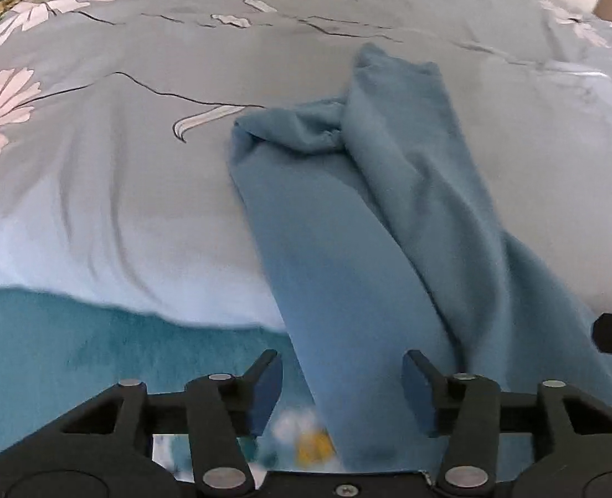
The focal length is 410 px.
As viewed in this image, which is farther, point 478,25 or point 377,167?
point 478,25

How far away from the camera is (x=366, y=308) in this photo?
0.738 feet

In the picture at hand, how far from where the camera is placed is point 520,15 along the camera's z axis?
65.7 centimetres

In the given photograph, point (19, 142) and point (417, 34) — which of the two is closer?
point (19, 142)

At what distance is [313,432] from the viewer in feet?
0.76

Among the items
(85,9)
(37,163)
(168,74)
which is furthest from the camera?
(85,9)

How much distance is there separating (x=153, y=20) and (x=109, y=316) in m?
0.35

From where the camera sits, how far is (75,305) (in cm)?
25.8

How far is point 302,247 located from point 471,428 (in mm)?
177

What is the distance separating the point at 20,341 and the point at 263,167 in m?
0.22

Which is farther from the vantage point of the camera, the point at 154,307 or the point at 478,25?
the point at 478,25

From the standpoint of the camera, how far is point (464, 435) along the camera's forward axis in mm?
69

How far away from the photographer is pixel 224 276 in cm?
23.7

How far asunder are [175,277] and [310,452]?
0.427 feet

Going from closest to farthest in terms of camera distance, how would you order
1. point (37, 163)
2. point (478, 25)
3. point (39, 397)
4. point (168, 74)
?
1. point (39, 397)
2. point (37, 163)
3. point (168, 74)
4. point (478, 25)

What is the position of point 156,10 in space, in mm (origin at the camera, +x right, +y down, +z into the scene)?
(-194, -296, 431)

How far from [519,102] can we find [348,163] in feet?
0.85

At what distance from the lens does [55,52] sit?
34.7cm

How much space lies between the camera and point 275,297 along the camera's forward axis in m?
0.23

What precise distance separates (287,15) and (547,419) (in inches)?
20.23

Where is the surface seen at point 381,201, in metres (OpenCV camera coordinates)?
(0.050, -0.032, 0.267)

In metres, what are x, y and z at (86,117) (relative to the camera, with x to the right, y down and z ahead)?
(-0.181, -0.105, 0.290)

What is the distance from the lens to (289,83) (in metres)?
0.36
